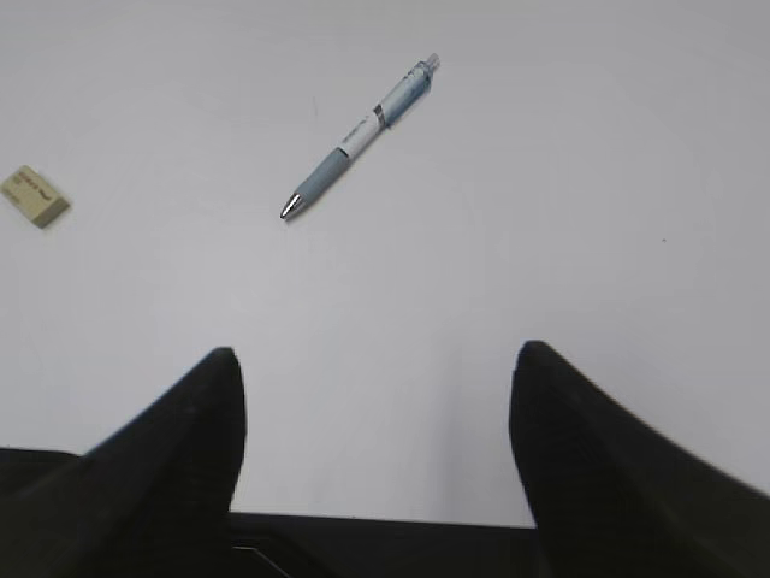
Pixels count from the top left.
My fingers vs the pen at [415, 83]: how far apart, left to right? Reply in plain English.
The lateral move that lines the hand up with the pen is 2.6cm right.
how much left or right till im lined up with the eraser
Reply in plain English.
The arm's lateral step to align the jaws with the eraser is 19.6cm left.
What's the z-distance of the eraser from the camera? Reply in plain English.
The range from the camera to the eraser is 33.6cm.
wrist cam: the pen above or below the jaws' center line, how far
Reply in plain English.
In the tool frame, the up-or-down offset from the tool line to the pen is 2.5cm up.
